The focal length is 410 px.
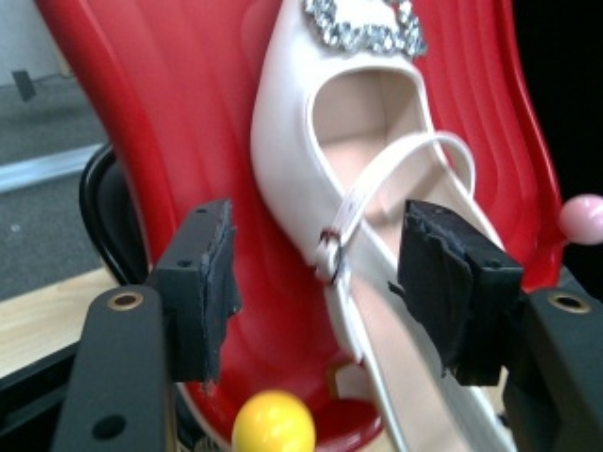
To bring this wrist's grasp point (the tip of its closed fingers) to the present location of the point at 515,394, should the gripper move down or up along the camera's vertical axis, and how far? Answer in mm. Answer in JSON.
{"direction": "down", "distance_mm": 28}

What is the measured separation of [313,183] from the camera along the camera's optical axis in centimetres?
15.3

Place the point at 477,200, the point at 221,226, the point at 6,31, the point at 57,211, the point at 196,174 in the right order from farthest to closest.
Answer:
the point at 6,31 > the point at 57,211 > the point at 477,200 > the point at 196,174 > the point at 221,226

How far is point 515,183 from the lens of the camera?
0.962 feet

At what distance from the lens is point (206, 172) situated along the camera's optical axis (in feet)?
0.570

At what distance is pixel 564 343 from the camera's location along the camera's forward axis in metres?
0.062

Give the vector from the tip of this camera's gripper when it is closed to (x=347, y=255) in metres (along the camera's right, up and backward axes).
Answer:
(0.012, -0.008, -0.027)

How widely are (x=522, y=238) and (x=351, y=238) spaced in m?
0.206

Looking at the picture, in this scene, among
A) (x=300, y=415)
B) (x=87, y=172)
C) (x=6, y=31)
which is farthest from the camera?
(x=6, y=31)

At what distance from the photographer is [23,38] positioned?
1445 mm

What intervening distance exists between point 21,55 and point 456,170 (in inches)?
68.33

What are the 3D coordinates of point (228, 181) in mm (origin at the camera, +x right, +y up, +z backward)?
(-32, 20, -179)

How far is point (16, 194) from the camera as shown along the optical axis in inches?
45.31

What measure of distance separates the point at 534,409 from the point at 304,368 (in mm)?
137

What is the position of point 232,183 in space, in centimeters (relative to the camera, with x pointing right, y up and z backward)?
(-3.1, 1.9, -18.0)

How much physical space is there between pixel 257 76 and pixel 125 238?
8.03 inches

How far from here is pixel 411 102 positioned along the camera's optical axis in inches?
7.58

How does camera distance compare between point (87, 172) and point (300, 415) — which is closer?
point (300, 415)

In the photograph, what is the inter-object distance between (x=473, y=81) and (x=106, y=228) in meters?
0.291

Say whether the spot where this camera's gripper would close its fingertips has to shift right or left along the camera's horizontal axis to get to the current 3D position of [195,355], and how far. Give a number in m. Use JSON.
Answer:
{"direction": "left", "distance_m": 0.024}

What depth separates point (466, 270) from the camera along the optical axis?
7.8 cm

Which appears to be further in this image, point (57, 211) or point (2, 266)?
point (57, 211)

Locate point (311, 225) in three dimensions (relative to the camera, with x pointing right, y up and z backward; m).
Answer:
(0.004, 0.000, -0.156)

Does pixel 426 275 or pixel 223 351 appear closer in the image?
pixel 426 275

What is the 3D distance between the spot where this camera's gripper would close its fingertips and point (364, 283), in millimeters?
39

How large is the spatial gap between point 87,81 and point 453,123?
0.699 ft

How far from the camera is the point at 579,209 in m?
0.273
